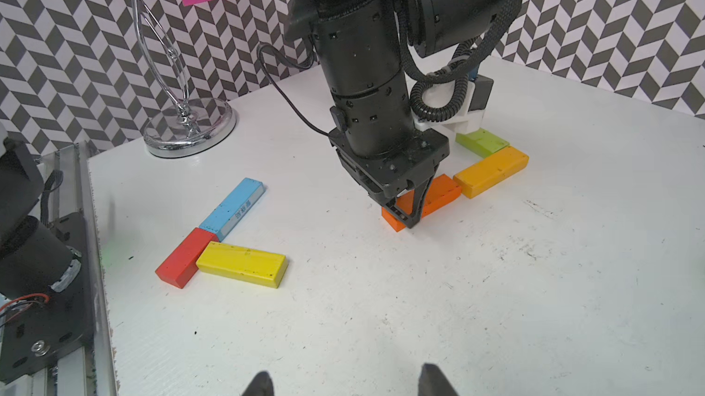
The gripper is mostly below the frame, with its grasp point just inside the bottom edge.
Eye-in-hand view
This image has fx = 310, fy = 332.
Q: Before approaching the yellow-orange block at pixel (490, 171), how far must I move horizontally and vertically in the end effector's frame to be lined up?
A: right by 18.3 centimeters, down by 3.7 centimeters
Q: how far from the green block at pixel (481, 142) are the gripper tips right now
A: roughly 38.1 centimeters
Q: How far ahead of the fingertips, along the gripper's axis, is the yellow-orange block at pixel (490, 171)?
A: roughly 26.9 centimeters
